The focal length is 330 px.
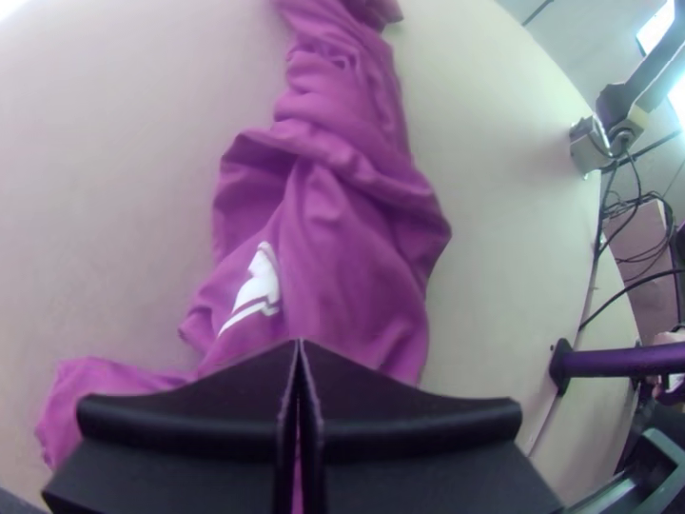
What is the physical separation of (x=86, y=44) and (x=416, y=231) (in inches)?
12.41

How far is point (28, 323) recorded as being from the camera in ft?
0.42

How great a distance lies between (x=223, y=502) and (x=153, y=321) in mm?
162

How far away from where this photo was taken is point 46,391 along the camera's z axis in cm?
12.4

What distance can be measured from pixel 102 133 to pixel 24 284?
11.6cm

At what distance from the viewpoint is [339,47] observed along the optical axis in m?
0.21

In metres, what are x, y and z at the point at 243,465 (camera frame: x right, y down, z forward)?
(-0.013, 0.030, 0.038)

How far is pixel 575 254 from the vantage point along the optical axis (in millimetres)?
341

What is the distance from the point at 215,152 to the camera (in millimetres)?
199

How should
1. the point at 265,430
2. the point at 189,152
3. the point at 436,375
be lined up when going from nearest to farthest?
1. the point at 265,430
2. the point at 189,152
3. the point at 436,375

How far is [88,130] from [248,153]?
122mm

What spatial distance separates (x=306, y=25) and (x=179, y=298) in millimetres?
228

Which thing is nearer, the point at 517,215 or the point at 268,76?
the point at 268,76

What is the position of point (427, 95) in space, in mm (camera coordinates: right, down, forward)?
(88, -158, 290)

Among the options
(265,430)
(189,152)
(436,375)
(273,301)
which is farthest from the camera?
(436,375)

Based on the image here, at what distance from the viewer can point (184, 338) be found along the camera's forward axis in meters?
0.15

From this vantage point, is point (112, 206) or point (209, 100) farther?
point (209, 100)

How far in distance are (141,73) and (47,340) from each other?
205 mm

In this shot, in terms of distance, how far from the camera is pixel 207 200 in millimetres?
190

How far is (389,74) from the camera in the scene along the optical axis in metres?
0.23

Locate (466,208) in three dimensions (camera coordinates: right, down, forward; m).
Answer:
(0.109, -0.042, 0.271)

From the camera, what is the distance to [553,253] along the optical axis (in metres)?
0.32
